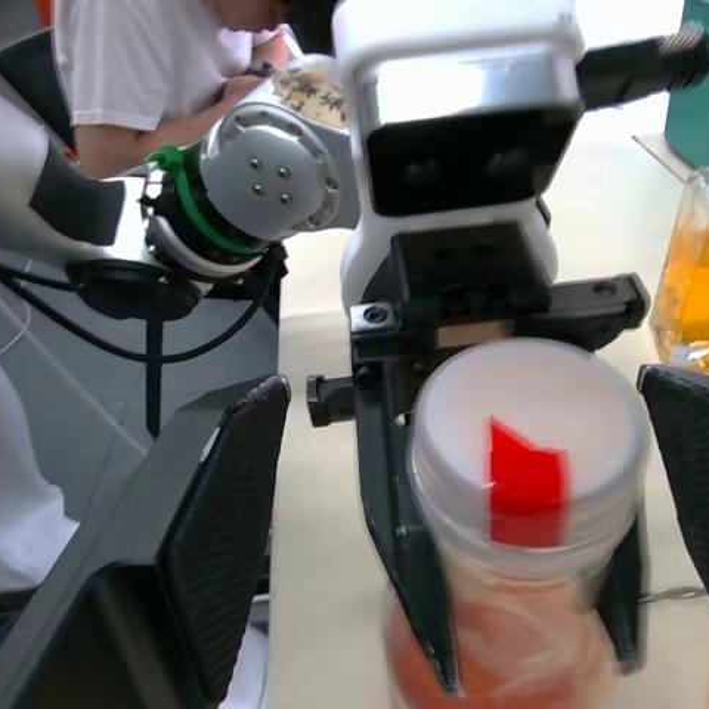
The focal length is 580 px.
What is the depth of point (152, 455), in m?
0.070
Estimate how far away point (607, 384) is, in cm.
9.6
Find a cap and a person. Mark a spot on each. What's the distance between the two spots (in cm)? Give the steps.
Cap: pixel (529, 445), depth: about 8.7 cm
Person: pixel (161, 61), depth: about 84.4 cm
Difference in the image plane: about 58.1 cm
Depth difference = 84.4 - 8.7 = 75.7 cm
Distance = sqrt(difference in the image plane^2 + depth difference^2) = sqrt(58.1^2 + 75.7^2) = 95.4 cm
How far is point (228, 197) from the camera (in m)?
0.245
